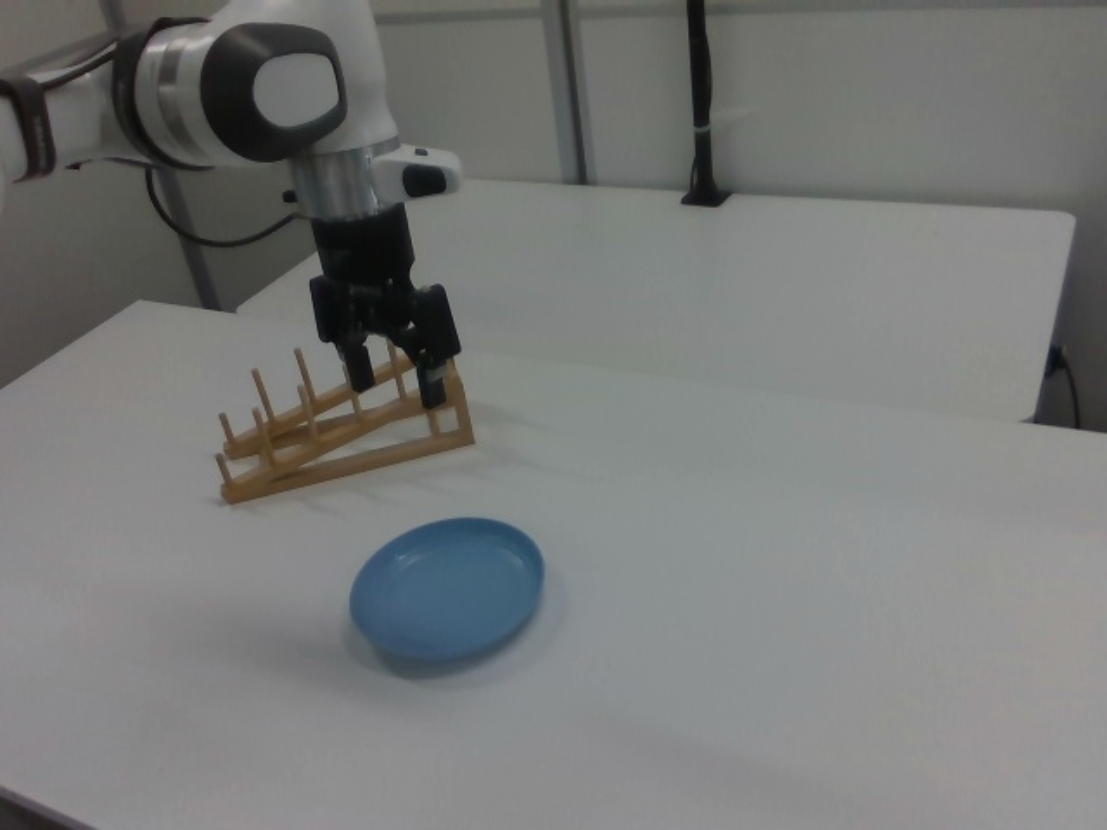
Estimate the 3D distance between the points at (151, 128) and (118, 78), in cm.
4.4
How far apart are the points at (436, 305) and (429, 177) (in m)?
0.098
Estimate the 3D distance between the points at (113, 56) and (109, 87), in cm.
2.3
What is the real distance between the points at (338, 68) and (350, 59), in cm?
1.8
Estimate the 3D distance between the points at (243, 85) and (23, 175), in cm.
15.7
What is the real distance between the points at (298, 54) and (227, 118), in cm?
6.6
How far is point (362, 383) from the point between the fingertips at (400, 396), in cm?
4.5
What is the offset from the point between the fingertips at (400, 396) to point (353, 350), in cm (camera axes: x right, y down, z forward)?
-4.2, -4.1, 1.0
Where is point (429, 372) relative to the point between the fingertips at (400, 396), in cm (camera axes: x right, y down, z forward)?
3.1, -1.9, -5.3
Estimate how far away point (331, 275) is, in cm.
82.7
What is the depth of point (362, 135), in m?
0.775
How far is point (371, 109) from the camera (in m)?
0.778
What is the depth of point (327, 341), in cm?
91.5
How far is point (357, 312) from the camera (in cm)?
86.3
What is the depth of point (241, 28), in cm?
68.6
